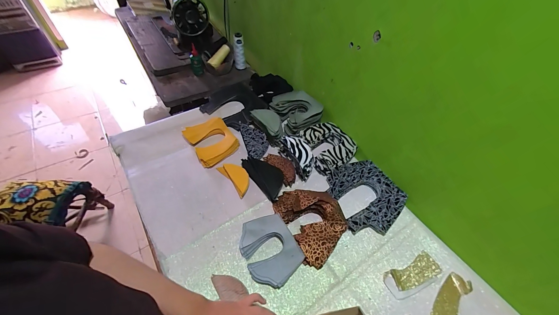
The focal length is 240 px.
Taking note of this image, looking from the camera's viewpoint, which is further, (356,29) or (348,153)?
(348,153)

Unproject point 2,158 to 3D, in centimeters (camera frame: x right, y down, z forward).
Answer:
(-183.6, 0.7, 157.2)

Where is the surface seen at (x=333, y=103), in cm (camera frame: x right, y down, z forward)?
(17.1, -17.1, 75.3)

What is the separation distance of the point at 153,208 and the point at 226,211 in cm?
18.2

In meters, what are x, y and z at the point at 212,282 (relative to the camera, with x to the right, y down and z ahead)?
(-0.140, 0.264, 0.501)

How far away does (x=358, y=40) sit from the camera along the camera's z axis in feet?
1.90

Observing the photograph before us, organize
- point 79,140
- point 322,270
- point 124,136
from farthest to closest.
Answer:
1. point 79,140
2. point 124,136
3. point 322,270

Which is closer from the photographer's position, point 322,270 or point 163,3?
point 322,270

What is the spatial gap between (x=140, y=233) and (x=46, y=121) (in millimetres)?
1404

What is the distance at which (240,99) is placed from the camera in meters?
0.86

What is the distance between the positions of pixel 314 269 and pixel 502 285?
0.40 metres

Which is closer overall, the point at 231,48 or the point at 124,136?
the point at 124,136

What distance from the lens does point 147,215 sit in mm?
586

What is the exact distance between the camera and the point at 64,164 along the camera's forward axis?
159.1 cm

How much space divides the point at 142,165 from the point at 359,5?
2.295 feet

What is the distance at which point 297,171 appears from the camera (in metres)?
0.69

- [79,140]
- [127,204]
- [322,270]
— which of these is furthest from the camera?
[79,140]

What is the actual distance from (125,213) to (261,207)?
117.3 cm

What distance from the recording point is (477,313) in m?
0.50

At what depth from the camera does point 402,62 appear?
0.55m

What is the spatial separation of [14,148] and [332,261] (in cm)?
226.6

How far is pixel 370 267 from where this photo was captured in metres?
0.55

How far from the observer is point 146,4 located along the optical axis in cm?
141.8
